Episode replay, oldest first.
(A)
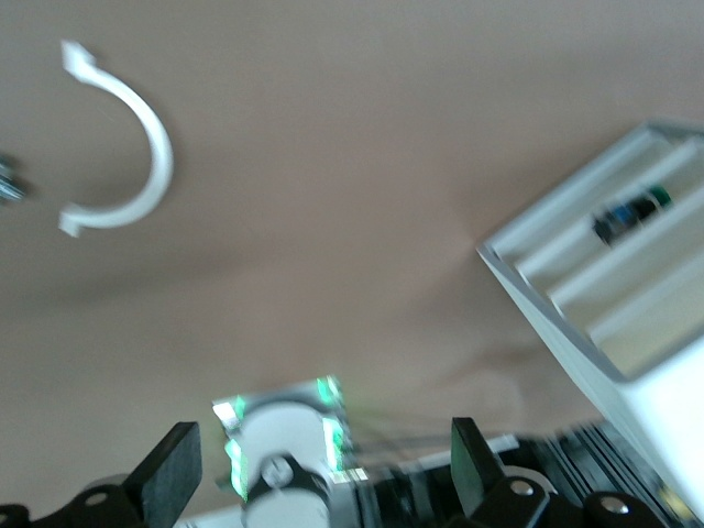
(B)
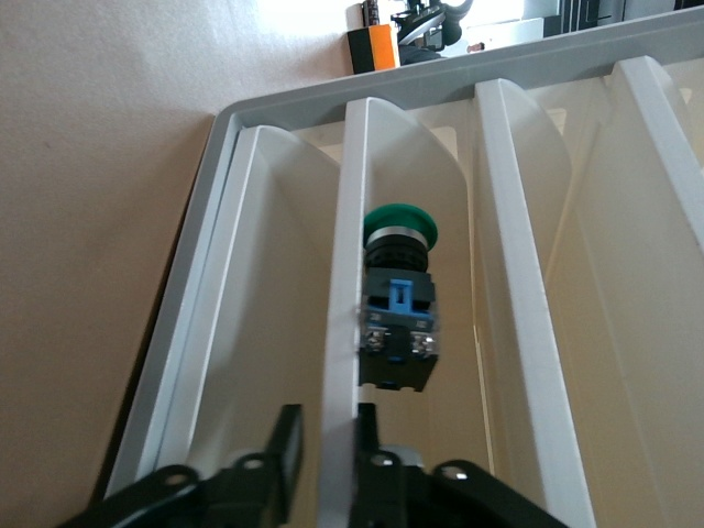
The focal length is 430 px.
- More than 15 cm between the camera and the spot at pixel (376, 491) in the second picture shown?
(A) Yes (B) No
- (B) No
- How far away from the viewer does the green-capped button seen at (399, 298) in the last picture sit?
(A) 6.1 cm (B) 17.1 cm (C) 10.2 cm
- (B) 17.1 cm
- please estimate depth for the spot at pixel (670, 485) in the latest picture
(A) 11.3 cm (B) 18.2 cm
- (B) 18.2 cm
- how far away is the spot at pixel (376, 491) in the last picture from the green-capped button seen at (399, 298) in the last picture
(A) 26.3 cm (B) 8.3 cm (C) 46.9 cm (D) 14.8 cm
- (B) 8.3 cm
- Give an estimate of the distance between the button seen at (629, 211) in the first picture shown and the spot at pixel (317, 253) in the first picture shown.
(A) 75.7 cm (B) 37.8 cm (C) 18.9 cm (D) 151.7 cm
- (B) 37.8 cm
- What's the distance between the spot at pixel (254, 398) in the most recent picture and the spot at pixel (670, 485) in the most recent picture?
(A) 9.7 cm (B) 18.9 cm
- (B) 18.9 cm
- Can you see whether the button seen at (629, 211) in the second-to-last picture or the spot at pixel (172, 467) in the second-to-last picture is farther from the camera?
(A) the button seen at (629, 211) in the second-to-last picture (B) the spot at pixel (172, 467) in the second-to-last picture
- (A) the button seen at (629, 211) in the second-to-last picture
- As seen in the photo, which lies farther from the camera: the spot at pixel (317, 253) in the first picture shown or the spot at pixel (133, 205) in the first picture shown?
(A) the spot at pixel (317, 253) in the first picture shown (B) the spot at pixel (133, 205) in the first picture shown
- (A) the spot at pixel (317, 253) in the first picture shown
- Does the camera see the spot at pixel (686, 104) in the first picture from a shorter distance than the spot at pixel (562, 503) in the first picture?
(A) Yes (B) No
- (B) No
